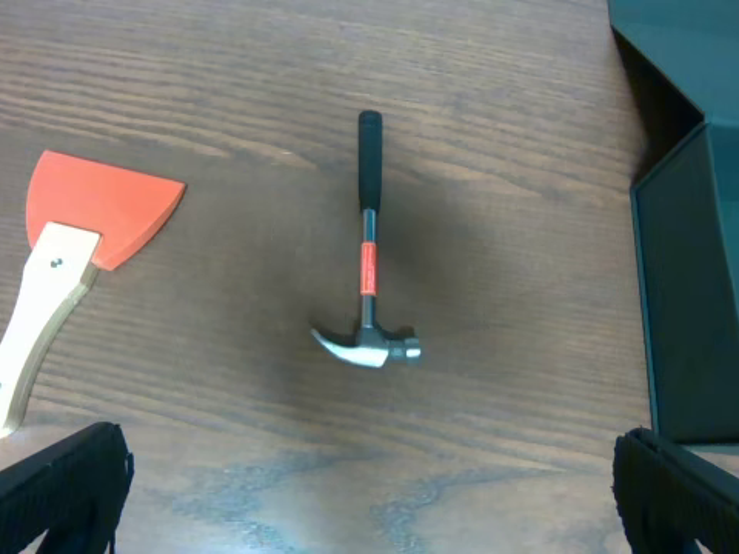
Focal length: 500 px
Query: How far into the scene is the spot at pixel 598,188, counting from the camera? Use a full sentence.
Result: By my estimate, the spot at pixel 598,188 is 358 mm from the camera.
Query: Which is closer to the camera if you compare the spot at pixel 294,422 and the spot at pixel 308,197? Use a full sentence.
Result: Of the spot at pixel 294,422 and the spot at pixel 308,197, nearest the camera position is the spot at pixel 294,422.
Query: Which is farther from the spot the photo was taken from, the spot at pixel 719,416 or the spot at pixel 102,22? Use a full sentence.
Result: In this photo, of the spot at pixel 719,416 and the spot at pixel 102,22, the more distant one is the spot at pixel 102,22.
